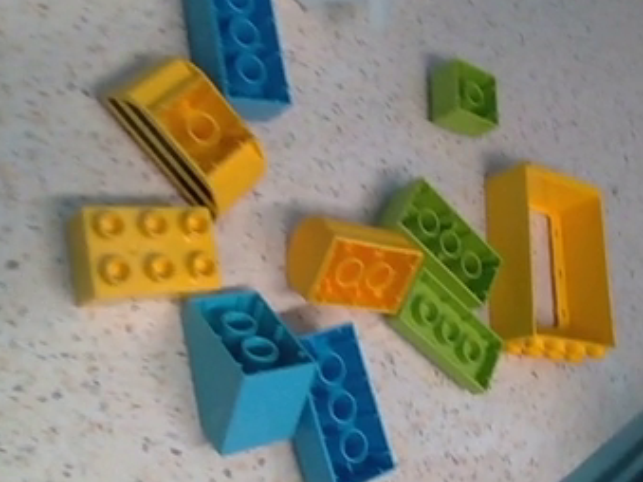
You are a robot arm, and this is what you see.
<question>Check the length of the orange brick. Answer in cm.</question>
<answer>roughly 5.6 cm</answer>
<question>how wide the orange brick is (cm)?</question>
<answer>roughly 3.7 cm</answer>
<question>At what distance from the camera does the orange brick appear (cm)?</question>
<answer>roughly 31.2 cm</answer>
